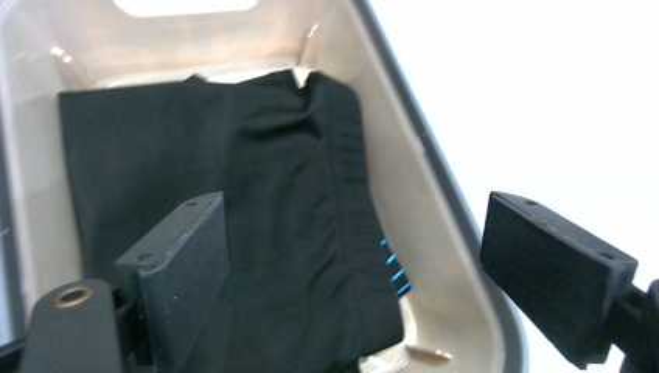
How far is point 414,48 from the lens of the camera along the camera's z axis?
32.6cm

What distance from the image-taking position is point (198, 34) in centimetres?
22.7

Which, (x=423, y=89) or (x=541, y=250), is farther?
(x=423, y=89)

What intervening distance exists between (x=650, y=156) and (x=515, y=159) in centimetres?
18.4

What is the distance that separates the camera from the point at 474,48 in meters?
0.35

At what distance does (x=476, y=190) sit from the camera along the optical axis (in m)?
0.29

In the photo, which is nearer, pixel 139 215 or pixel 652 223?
pixel 139 215

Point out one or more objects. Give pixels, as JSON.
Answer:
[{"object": "black cloth", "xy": [232, 210]}]

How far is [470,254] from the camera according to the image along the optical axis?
17.3 cm

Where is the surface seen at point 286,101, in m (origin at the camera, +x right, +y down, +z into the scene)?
(-0.028, -0.056, 0.223)

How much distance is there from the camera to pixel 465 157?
0.30m

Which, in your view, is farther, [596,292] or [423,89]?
[423,89]

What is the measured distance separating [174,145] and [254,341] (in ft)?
0.40

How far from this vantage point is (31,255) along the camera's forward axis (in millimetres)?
128

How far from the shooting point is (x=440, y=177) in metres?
0.18

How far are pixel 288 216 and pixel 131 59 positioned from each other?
0.15m

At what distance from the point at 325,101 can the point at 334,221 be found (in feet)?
0.26

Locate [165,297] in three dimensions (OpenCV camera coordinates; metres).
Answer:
(-0.031, 0.021, 0.064)
